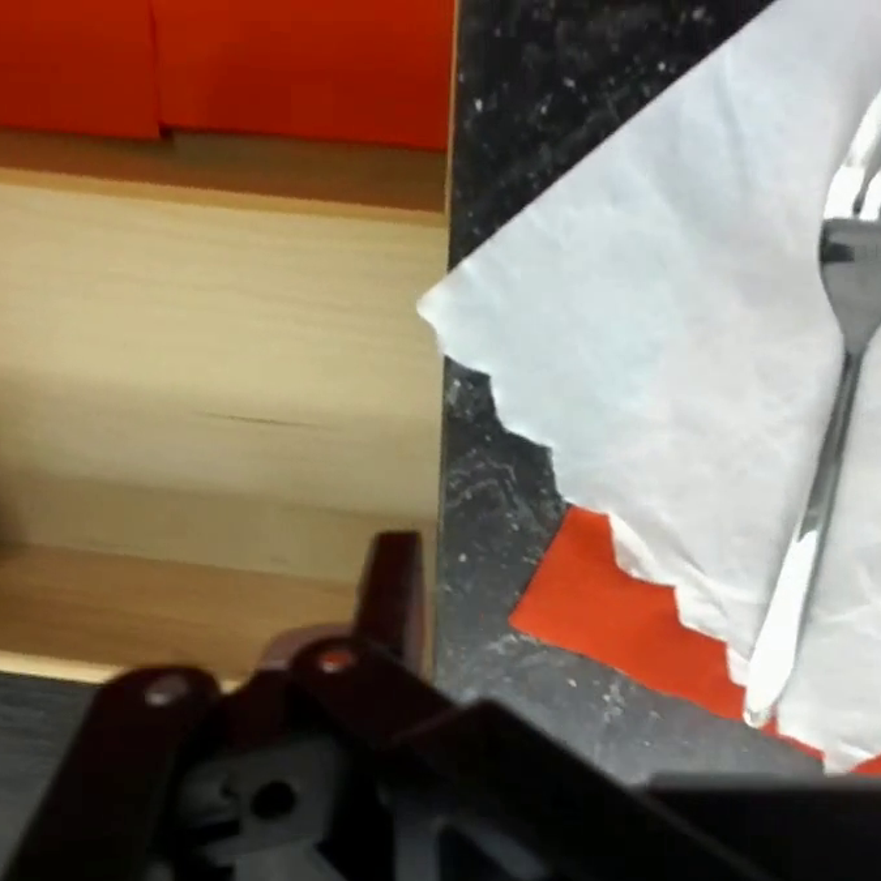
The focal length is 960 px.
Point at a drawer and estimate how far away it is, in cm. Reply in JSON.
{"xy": [85, 334], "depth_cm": 43.5}
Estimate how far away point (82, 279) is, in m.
0.421
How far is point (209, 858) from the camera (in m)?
0.110
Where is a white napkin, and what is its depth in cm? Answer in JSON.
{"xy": [636, 308], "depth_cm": 24.1}
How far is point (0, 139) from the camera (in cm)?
37.0
